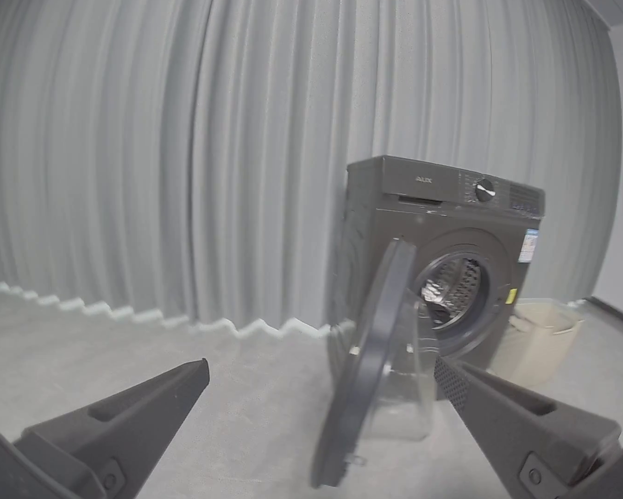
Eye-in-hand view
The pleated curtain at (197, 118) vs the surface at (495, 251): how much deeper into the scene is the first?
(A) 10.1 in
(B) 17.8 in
(A) 10.1 in

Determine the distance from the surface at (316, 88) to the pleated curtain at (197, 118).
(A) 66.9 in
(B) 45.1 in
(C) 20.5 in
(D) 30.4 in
(C) 20.5 in

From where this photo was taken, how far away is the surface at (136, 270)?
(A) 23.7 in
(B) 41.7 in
(B) 41.7 in

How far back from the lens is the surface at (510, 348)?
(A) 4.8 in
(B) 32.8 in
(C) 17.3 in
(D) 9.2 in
(B) 32.8 in

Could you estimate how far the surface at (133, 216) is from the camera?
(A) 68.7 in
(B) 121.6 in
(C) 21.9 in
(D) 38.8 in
(D) 38.8 in

